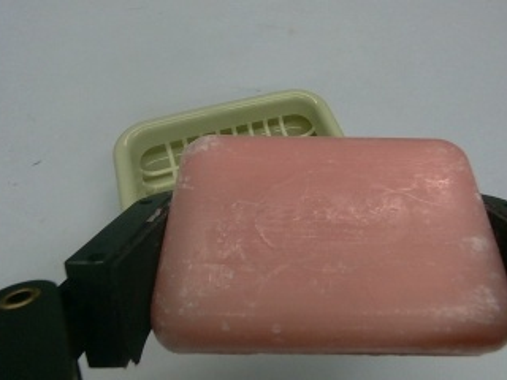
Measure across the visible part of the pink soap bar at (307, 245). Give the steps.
Real size ~ 6.9 cm
Edges: (164, 244), (497, 247)
Size in pixels = sqrt((497 - 164)**2 + (247 - 244)**2) = 333 px
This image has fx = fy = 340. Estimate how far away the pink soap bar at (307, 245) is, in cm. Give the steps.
Distance from the camera = focal length * real size / size in pixels = 340 * 6.9 / 333 = 7.0 cm
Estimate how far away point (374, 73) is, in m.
0.27
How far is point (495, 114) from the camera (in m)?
0.26
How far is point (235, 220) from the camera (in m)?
0.07
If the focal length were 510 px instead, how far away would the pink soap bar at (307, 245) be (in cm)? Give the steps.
Distance from the camera = focal length * real size / size in pixels = 510 * 6.9 / 333 = 10.6 cm
